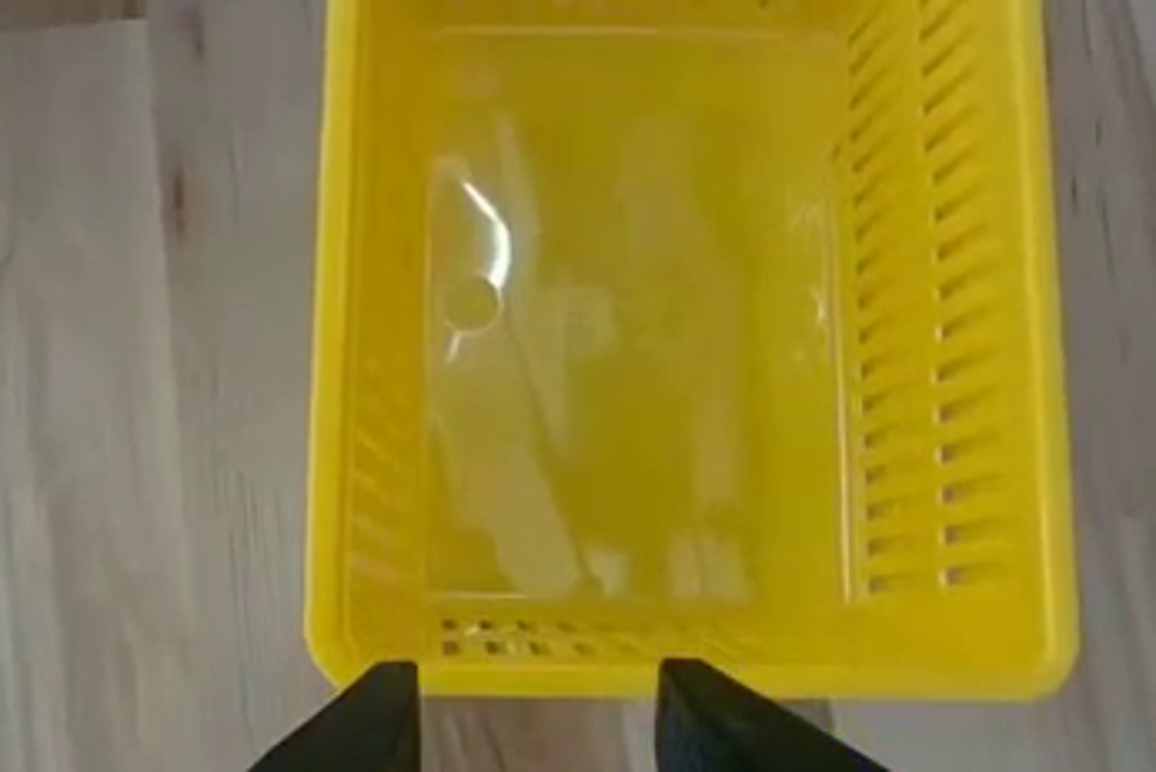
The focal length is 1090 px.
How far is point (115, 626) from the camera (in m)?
0.226
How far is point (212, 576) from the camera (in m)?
0.228
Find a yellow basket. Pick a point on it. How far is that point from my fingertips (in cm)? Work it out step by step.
Where the fingertips would meet: at (552, 717), depth ≈ 11.0 cm
Yellow basket: at (676, 315), depth ≈ 23.5 cm
Forward = object depth - fingertip depth = 23.5 - 11.0 = 12.5 cm
Right of the fingertips ≈ 3.9 cm
Down from the fingertips ≈ -6.5 cm
Distance = √(forward² + right² + down²) = √(12.5² + 3.9² + (-6.5)²) = 14.6 cm
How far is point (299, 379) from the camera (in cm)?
23.4
